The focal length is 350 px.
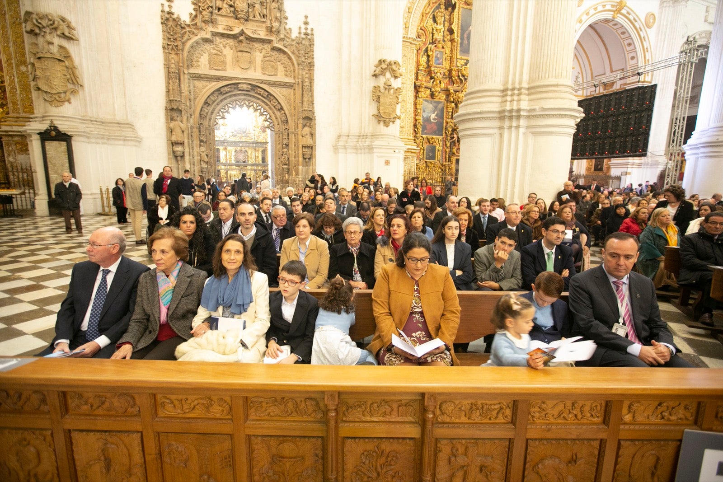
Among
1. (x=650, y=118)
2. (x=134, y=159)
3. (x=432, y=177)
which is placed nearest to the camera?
(x=134, y=159)

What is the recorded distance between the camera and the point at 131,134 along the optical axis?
12.8 m

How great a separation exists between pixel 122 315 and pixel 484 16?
888 cm

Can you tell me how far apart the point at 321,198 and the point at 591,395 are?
267 inches

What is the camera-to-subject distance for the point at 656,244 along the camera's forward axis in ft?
17.5

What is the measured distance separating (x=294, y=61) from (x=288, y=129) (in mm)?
2785

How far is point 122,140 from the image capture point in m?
12.6

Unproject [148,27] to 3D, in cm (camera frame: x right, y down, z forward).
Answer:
(-777, -781, 1285)

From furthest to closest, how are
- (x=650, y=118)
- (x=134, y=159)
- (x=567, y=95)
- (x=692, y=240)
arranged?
(x=650, y=118) > (x=134, y=159) > (x=567, y=95) > (x=692, y=240)

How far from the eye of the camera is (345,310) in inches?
109

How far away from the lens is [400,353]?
2.56m

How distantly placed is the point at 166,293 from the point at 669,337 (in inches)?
149

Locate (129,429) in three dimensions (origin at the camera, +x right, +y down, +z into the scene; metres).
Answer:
(-1.11, 0.90, 1.68)

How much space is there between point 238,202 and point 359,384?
25.6 feet

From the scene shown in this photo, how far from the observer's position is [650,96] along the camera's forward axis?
50.6 ft

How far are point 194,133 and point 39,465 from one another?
14.3m

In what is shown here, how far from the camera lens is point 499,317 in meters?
2.30

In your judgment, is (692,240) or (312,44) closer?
(692,240)

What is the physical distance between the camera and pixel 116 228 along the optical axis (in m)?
2.64

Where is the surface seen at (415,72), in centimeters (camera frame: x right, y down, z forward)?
(303, -936, 1953)

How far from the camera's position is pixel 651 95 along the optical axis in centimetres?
1538

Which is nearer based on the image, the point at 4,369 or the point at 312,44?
the point at 4,369

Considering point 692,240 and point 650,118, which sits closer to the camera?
point 692,240
